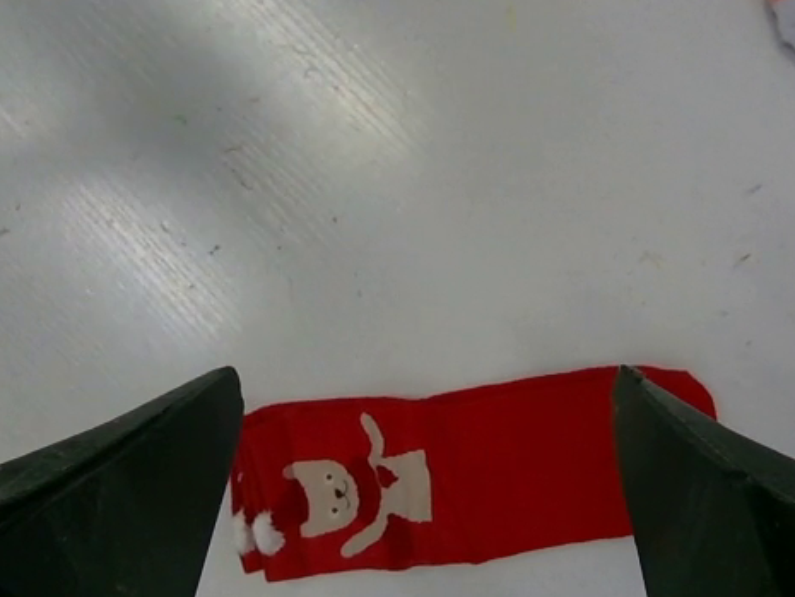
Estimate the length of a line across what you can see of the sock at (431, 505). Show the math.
True size ~ 8.0 cm
Edges: (419, 400), (438, 564)
Size in the image = sqrt((438 - 419)**2 + (564 - 400)**2) = 165 px
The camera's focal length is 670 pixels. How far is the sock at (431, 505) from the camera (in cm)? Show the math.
Depth = focal length * true size / size in the image = 670 * 8.0 / 165 = 32.5 cm
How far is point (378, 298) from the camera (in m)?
0.344
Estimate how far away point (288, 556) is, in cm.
33.1
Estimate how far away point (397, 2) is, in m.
0.341
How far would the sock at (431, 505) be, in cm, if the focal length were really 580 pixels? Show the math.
Depth = focal length * true size / size in the image = 580 * 8.0 / 165 = 28.1 cm
